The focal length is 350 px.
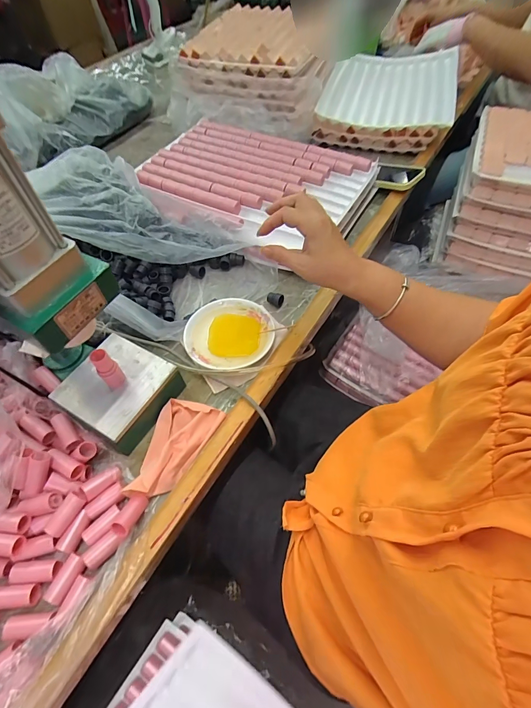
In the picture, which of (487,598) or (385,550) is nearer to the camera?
(487,598)

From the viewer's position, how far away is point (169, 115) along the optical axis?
0.91m

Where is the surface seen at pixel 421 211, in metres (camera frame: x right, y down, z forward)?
(0.481, -0.439, 1.112)

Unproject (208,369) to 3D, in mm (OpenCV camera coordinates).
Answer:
(-80, 23, 484)

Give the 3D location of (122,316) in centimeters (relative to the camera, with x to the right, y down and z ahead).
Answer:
(-21.1, -5.3, 50.7)

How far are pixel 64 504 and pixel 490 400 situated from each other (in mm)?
425

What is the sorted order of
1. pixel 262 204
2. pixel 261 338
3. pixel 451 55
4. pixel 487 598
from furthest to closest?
1. pixel 451 55
2. pixel 262 204
3. pixel 261 338
4. pixel 487 598

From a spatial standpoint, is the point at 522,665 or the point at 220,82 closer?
the point at 522,665

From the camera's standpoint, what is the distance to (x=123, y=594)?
33.6 centimetres

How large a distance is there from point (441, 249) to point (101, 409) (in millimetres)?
864

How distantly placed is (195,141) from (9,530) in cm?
78.6

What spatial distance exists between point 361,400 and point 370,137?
24.37 inches

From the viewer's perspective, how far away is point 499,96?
1070mm

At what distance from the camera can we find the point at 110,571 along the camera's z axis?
0.34 meters

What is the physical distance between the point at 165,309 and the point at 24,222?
30.8 cm

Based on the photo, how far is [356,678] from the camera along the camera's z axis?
30.4 centimetres

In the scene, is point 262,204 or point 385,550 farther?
point 262,204

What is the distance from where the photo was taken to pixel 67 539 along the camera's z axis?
1.209 feet

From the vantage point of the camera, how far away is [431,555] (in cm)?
21.5

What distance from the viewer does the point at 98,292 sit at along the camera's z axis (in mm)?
320

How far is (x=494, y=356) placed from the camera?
25.1cm

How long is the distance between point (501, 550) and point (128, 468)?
382 millimetres

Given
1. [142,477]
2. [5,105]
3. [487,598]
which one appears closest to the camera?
[487,598]
